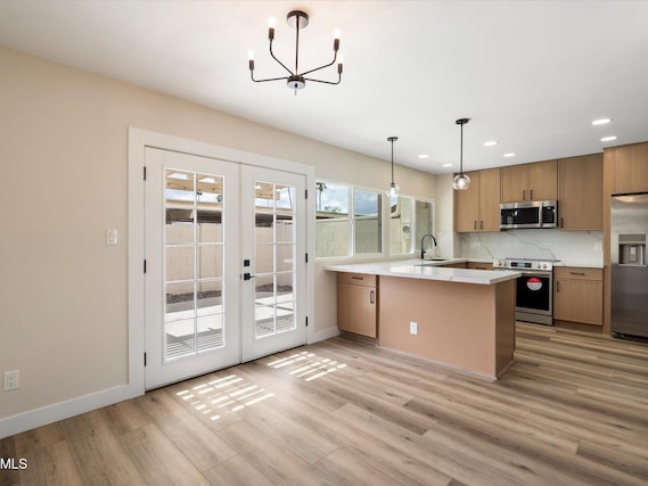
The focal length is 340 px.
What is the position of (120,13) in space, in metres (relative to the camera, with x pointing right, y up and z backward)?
(-1.11, 1.25, -1.83)

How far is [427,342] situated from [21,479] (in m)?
3.20

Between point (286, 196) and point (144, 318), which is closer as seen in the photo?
point (144, 318)

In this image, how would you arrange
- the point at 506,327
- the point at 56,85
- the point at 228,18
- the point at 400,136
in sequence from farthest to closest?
the point at 400,136, the point at 506,327, the point at 56,85, the point at 228,18

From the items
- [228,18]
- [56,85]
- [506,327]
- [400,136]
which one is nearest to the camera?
[228,18]

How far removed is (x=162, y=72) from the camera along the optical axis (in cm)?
248

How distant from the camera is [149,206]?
277 cm

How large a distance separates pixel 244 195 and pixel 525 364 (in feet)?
10.7

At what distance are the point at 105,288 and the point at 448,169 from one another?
5.37 metres

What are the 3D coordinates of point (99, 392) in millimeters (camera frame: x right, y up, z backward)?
(-1671, -1109, -2489)

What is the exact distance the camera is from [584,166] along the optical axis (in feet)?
16.5

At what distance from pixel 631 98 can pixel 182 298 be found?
4.22 m

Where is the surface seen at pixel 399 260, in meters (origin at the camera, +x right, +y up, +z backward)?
(1.18, -0.27, -5.52)

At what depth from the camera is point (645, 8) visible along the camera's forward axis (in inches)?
75.2

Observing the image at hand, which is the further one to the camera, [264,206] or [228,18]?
[264,206]

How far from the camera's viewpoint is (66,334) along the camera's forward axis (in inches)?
92.4

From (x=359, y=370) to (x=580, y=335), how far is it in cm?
328

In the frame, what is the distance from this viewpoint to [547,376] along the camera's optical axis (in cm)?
323

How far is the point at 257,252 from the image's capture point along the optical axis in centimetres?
354

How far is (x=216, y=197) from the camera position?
3.20 meters

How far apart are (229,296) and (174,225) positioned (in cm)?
84

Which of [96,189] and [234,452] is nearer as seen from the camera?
[234,452]

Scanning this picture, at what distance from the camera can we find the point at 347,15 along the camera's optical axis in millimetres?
1908
